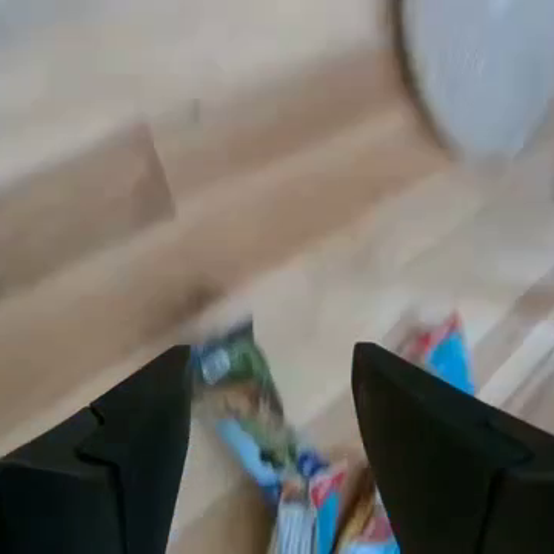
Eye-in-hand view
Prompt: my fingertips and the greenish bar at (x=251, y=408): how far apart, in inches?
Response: 4.2 in.

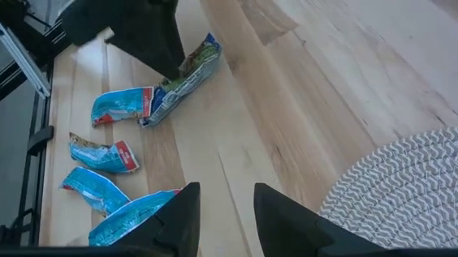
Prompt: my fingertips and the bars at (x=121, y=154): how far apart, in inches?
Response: 8.3 in.

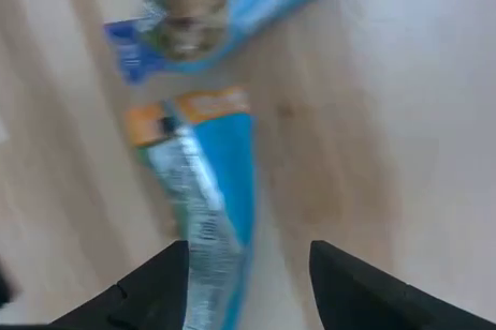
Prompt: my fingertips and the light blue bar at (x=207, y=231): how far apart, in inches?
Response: 0.7 in.

